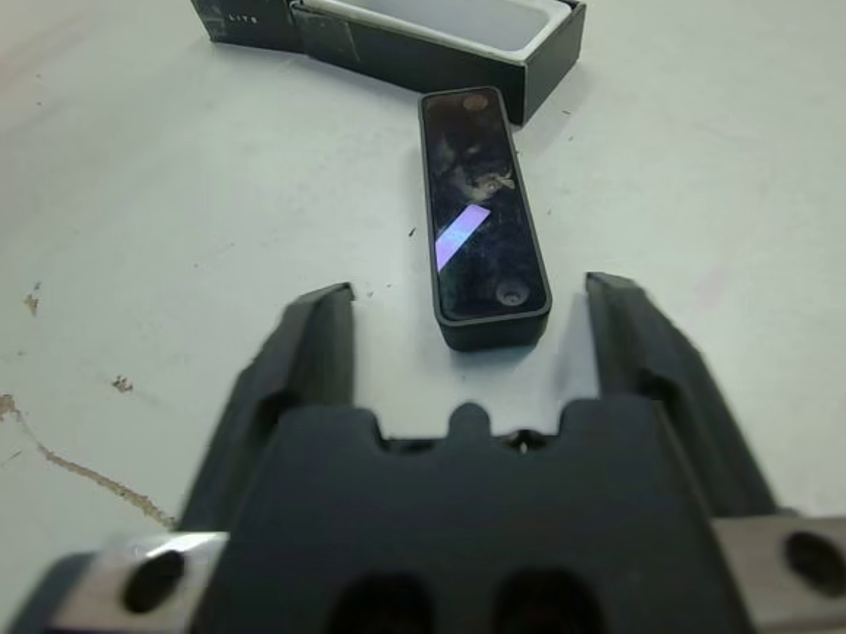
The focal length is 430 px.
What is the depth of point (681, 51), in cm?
17.5
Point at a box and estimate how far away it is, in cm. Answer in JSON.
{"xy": [427, 31], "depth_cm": 15.0}
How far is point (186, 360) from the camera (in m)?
0.112
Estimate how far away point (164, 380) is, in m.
0.109
